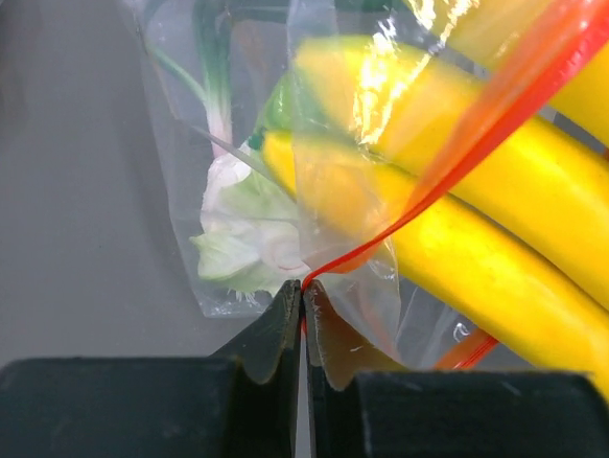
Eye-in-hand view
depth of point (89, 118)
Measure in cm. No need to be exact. It's roughly 35 centimeters from the lens.
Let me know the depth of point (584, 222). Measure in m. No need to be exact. Somewhere near 0.12 meters.
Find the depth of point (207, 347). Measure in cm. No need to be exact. 27 centimeters from the camera.
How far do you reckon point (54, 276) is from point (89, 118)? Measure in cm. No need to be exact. Close to 14 centimeters.
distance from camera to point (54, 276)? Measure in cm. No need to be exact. I'd estimate 30 centimeters.
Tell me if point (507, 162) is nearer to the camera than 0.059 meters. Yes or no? No
